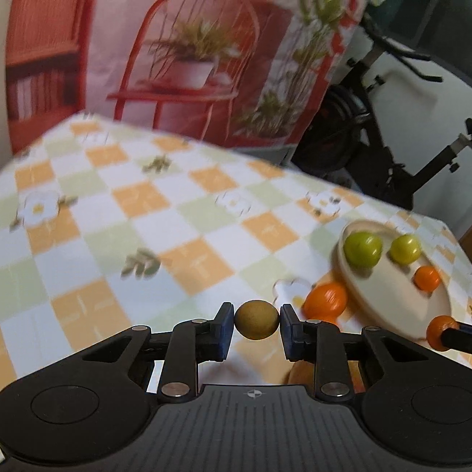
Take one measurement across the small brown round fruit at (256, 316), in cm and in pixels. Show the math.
Real span ~ 2.2 cm
Edge pixels: (256, 300), (256, 340)
Apparent span = 340 - 300 = 40 px
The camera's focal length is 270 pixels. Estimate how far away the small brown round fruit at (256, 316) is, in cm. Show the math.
Distance from the camera = focal length * real span / apparent span = 270 * 2.2 / 40 = 14.8 cm
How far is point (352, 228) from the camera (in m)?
0.353
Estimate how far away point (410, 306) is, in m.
0.310
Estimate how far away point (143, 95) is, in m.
0.637
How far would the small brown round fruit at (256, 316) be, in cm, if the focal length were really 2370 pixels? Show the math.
Distance from the camera = focal length * real span / apparent span = 2370 * 2.2 / 40 = 130.3 cm
